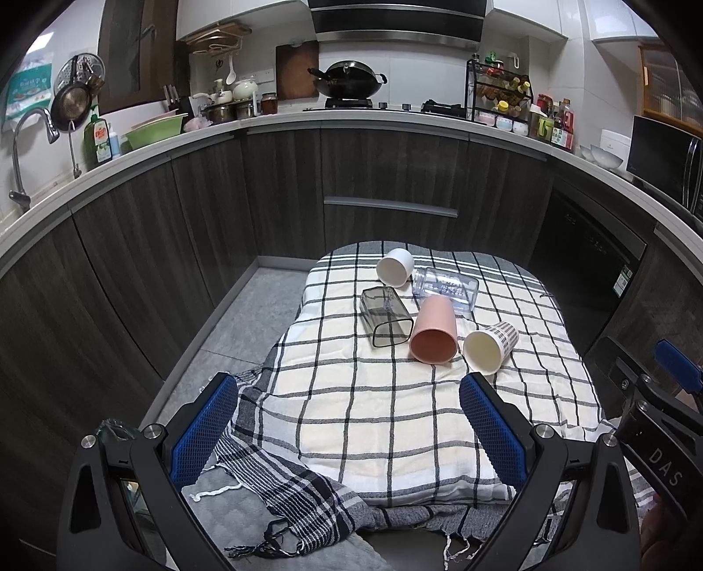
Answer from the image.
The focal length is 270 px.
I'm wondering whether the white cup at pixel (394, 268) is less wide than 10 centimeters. yes
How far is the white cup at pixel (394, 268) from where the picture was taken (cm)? roughly 53.7 centimeters
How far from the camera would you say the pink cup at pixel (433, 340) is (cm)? roughly 40.3 centimeters
